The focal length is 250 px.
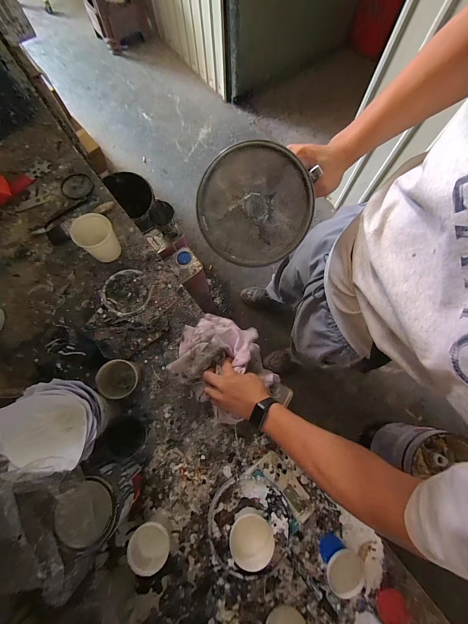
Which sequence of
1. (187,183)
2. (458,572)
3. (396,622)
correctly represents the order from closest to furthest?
(458,572)
(396,622)
(187,183)

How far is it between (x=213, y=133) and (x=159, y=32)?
0.861 meters

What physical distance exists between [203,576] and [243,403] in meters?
0.338

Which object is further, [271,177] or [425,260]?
[425,260]

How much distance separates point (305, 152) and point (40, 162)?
79.3cm

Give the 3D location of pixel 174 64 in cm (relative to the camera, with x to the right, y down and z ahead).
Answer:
(-42.8, -179.1, 179.9)

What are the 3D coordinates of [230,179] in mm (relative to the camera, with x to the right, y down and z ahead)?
(-3, -109, 204)

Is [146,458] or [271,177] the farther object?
[146,458]

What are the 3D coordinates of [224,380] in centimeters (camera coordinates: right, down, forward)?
(-1.7, 12.9, 47.0)

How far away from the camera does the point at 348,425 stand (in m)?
1.095

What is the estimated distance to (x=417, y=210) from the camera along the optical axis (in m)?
0.278

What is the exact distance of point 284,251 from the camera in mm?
218

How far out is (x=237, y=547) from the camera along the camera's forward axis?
41.1 cm

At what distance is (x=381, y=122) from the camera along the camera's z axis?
0.335 metres

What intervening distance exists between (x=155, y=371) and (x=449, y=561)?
1.738 feet

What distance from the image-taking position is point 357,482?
0.310 metres

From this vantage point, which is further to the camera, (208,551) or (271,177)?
(208,551)

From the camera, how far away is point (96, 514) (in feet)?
1.267

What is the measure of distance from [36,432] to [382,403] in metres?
1.247

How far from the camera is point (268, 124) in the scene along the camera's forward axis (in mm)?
1643

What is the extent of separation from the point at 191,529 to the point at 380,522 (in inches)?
14.71

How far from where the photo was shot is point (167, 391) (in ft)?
1.869

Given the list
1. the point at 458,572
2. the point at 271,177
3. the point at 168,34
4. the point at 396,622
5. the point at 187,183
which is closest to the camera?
the point at 271,177
